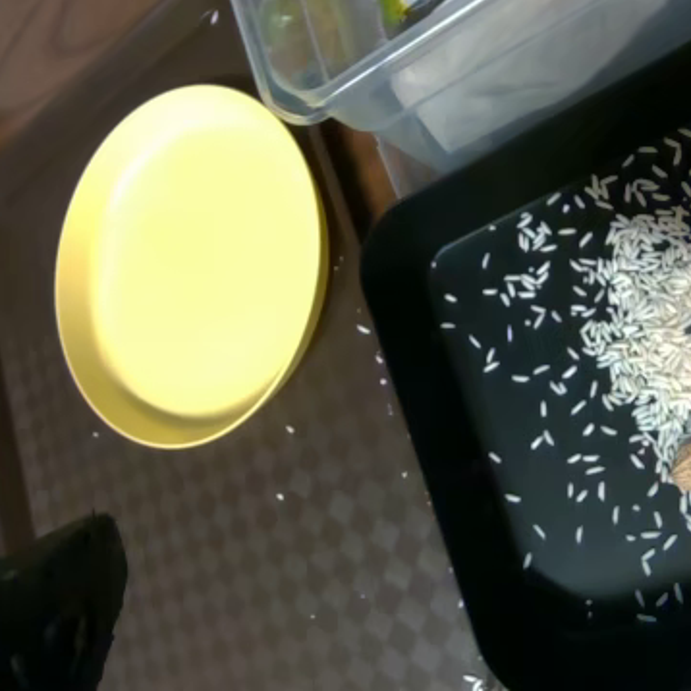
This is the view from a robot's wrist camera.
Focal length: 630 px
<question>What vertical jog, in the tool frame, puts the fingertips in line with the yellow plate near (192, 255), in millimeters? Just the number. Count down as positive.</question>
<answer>25</answer>
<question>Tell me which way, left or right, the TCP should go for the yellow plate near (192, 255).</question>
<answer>left</answer>
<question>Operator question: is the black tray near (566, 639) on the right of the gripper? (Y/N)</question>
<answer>Y</answer>
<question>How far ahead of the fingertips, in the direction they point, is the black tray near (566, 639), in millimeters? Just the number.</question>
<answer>98</answer>
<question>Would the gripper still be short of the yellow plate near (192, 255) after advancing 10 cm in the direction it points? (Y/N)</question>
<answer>Y</answer>
